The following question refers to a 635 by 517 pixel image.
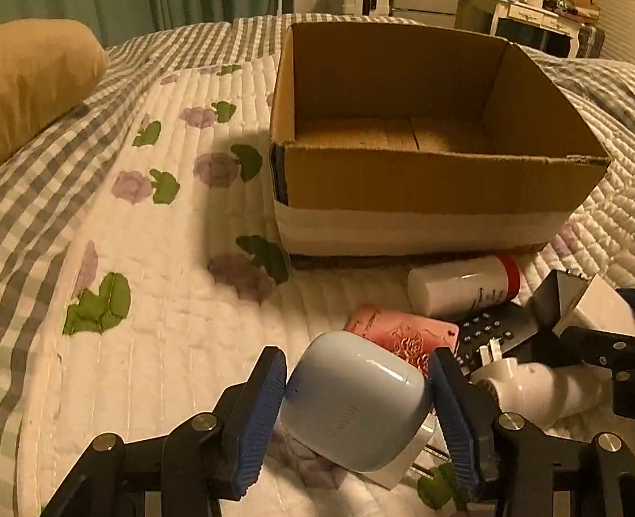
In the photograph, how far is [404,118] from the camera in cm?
34.8

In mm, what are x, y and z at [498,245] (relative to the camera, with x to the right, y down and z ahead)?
(129, -10, 226)

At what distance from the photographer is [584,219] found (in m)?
0.26

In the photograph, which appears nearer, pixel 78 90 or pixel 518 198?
pixel 518 198

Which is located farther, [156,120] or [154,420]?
[156,120]

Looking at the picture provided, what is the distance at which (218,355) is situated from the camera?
0.17 m

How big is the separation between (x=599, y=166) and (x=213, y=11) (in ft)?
7.89

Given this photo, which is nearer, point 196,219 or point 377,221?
point 377,221

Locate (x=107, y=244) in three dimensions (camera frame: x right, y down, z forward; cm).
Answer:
(-11.9, -0.8, 17.1)

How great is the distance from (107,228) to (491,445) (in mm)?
212

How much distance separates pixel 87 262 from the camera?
0.15 m

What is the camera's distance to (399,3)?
1533 mm

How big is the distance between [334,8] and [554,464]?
2162mm

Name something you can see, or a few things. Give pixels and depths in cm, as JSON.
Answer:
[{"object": "pale blue case", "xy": [352, 409], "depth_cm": 10.6}, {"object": "cardboard box", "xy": [426, 196], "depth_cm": 18.3}]

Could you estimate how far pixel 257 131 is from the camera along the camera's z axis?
0.34 m

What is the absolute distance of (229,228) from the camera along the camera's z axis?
0.26m

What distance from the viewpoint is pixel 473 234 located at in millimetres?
213

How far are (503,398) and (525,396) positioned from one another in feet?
0.04
